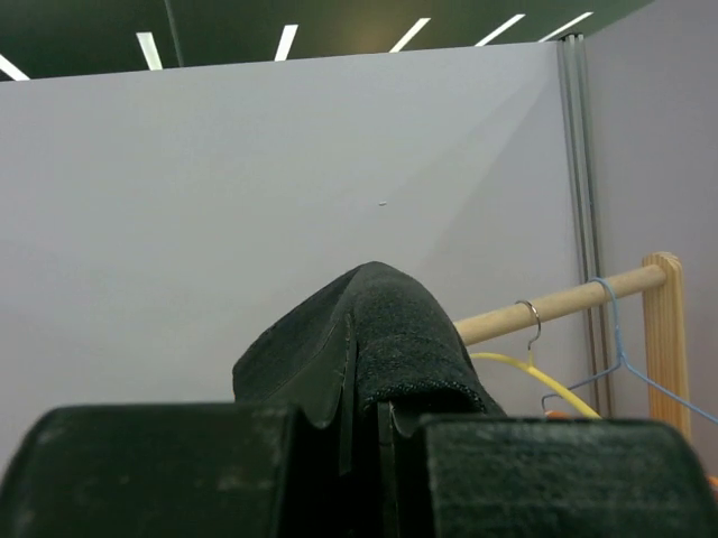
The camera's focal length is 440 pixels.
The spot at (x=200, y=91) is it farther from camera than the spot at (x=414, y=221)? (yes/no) no
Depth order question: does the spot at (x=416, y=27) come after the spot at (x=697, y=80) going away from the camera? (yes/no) yes
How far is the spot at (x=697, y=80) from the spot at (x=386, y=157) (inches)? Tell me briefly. About 17.3 in.
